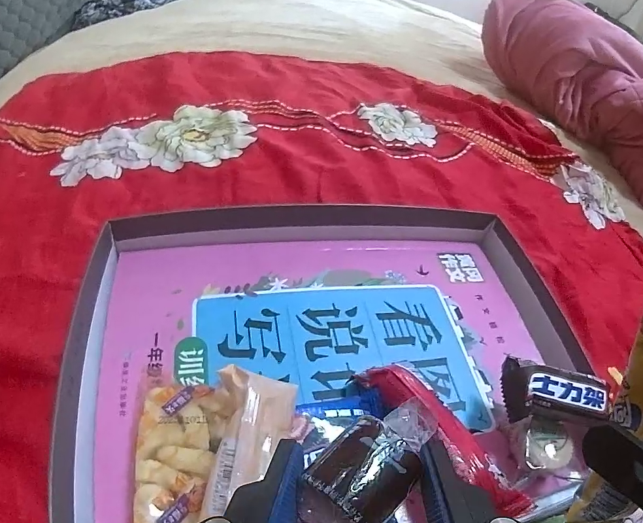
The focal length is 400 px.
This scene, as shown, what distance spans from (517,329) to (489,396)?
6.7 centimetres

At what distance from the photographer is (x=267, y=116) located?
41.5 centimetres

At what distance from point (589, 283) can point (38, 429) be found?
0.438 m

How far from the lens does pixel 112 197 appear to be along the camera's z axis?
0.307 m

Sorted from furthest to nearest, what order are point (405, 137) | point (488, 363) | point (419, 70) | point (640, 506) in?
1. point (419, 70)
2. point (405, 137)
3. point (488, 363)
4. point (640, 506)

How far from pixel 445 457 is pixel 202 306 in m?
0.184

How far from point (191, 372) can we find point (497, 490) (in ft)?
0.551

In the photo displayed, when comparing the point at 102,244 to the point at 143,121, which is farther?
the point at 143,121

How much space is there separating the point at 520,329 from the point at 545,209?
192 mm

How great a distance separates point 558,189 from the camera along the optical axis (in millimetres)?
430

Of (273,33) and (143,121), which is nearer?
(143,121)

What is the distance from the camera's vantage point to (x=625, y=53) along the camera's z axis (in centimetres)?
52.9

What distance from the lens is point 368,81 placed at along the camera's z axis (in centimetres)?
54.3

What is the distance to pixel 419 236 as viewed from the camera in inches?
12.35

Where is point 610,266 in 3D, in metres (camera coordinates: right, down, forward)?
(0.303, -0.010, 0.351)

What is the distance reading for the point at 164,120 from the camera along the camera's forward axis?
39.7cm

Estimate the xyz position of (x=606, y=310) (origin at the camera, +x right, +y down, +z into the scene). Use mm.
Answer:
(249, 31, 290)

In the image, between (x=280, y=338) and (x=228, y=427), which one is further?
(x=280, y=338)

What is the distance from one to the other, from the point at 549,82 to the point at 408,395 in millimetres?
672

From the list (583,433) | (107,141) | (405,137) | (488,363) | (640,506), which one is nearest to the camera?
(640,506)

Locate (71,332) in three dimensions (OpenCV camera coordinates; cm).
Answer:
(-13.5, 3.0, 18.4)

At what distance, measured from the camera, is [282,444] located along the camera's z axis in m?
0.107

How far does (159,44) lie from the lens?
2.014 feet
